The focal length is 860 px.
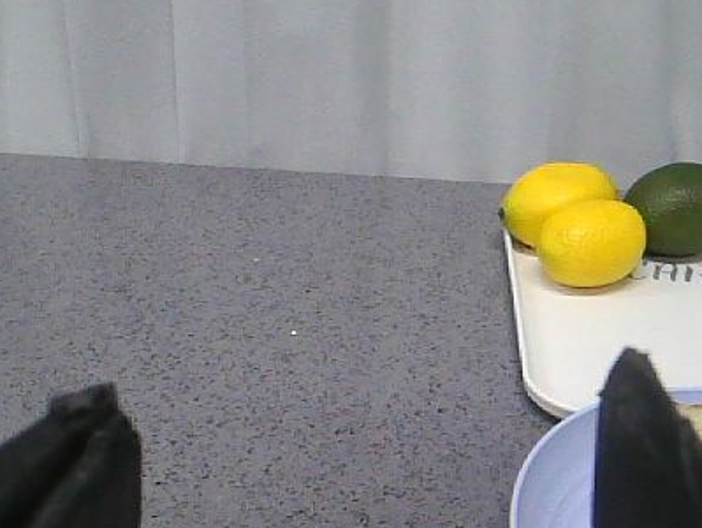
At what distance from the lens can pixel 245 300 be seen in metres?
0.558

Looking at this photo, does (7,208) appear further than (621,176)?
No

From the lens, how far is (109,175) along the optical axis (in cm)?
75.7

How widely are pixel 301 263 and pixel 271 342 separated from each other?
0.109 metres

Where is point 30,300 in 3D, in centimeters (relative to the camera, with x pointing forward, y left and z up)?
(55.5, 20.1, -2.3)

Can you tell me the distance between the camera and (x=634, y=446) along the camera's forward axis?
0.100 m

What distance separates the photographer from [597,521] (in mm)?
113

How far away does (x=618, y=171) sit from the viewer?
29.62 inches

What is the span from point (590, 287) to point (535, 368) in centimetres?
11.3

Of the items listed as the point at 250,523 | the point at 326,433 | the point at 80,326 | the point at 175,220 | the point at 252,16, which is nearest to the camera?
the point at 250,523

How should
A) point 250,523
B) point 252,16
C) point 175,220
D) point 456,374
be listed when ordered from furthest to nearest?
1. point 252,16
2. point 175,220
3. point 456,374
4. point 250,523

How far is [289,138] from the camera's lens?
0.762m

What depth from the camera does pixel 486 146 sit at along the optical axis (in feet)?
2.472

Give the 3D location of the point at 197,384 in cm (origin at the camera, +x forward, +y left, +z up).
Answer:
(47.2, 8.3, -6.5)

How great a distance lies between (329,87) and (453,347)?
31.4 cm

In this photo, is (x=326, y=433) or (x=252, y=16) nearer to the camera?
(x=326, y=433)

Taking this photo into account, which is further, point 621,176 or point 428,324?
point 621,176

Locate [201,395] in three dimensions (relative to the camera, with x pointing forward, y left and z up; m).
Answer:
(0.463, 0.079, -0.070)

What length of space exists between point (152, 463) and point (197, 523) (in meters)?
0.048

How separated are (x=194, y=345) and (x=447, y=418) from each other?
0.518 feet

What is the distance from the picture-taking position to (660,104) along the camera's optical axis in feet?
2.366

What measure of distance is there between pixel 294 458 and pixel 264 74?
1.356 feet

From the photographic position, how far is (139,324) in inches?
20.81
